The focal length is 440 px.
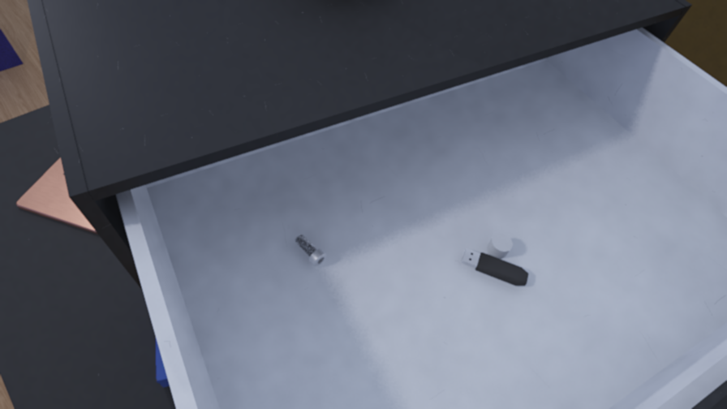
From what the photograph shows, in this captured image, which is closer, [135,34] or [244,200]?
[135,34]

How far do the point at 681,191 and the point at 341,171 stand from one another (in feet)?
1.029

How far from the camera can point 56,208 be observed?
863mm

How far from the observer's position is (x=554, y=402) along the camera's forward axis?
0.287 meters

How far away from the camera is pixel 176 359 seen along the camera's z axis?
0.666 ft

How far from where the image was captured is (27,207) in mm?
859

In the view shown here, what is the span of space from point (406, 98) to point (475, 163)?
0.470 feet

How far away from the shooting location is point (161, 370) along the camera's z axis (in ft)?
2.240

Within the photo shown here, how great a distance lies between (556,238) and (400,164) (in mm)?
145

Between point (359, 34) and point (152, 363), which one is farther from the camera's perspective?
point (152, 363)

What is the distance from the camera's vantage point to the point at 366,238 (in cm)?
34.6

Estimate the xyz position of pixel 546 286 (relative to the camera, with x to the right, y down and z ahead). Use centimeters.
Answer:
(14.0, 6.3, 33.6)

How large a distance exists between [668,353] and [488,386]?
0.138 meters

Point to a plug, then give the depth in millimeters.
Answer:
(496, 268), 332 millimeters

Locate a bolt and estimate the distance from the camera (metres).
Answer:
(311,251), 0.325 metres

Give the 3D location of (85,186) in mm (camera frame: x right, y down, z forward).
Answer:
(-138, -9, 217)

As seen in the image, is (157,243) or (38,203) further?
(38,203)

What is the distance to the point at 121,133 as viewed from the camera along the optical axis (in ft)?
0.786

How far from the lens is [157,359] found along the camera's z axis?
0.691m
